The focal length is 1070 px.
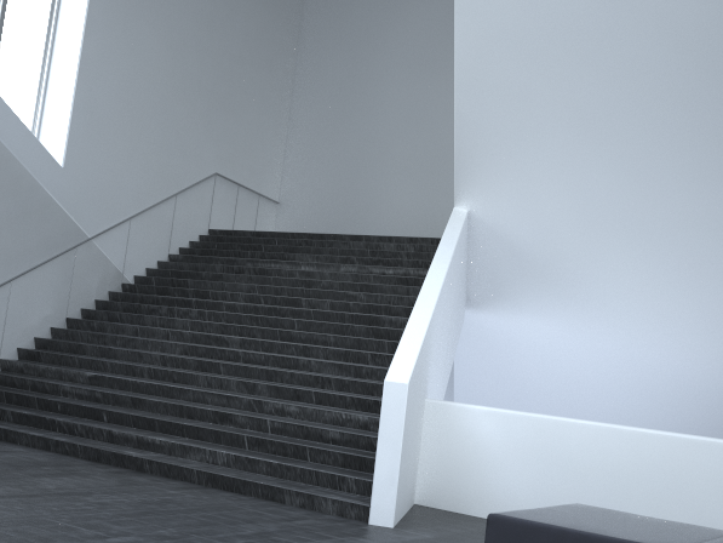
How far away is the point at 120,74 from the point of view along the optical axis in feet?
56.0

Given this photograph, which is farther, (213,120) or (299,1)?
(299,1)

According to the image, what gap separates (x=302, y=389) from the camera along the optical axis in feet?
40.5

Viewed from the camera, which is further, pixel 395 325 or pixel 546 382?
pixel 546 382

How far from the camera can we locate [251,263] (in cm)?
1817

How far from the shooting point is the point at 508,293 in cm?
1624

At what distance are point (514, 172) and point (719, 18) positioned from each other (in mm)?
4039

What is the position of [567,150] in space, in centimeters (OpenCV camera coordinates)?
(255, -150, 1334)

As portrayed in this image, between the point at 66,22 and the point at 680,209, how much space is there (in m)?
9.37

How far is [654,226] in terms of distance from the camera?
13.3 m

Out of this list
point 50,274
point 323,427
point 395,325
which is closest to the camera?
point 323,427

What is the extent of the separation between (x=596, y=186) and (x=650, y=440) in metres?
4.26

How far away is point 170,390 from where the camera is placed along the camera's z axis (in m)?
13.0

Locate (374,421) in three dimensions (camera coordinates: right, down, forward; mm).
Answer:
(136, 1560, 11362)

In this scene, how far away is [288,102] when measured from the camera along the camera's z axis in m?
24.0

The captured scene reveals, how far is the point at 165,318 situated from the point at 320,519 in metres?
6.77

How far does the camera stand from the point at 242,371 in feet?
43.8

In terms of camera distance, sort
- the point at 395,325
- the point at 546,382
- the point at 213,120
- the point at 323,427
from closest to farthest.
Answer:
the point at 323,427
the point at 395,325
the point at 546,382
the point at 213,120

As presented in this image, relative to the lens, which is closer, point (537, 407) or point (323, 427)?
point (323, 427)

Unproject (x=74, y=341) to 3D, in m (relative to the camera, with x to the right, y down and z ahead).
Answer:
(-4.19, 1.01, 15.63)

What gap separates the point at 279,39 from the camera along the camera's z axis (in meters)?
23.2

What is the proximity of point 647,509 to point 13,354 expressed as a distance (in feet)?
29.8

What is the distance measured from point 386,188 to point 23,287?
365 inches
